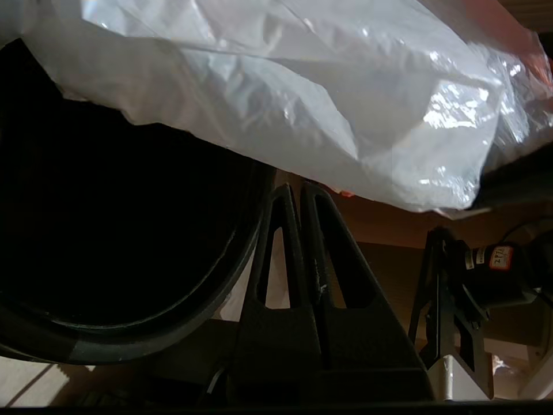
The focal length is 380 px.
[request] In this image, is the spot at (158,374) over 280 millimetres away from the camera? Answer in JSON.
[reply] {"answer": true}
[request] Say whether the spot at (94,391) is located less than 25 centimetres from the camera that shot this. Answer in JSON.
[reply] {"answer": false}
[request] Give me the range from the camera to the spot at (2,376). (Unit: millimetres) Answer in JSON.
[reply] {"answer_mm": 368}
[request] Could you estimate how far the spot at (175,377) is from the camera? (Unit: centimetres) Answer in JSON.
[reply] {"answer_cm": 50}
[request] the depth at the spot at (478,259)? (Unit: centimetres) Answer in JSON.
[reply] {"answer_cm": 51}
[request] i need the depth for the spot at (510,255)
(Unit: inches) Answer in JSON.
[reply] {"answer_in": 19}
